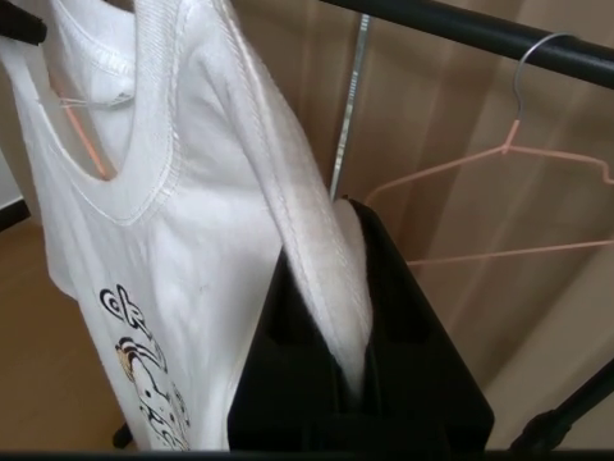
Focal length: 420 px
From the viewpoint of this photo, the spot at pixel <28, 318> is 139 cm away.
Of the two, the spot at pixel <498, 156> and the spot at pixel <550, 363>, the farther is the spot at pixel <550, 363>.
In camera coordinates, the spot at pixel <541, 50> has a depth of 30 cm.
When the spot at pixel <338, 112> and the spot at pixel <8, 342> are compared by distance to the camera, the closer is the spot at pixel <338, 112>.
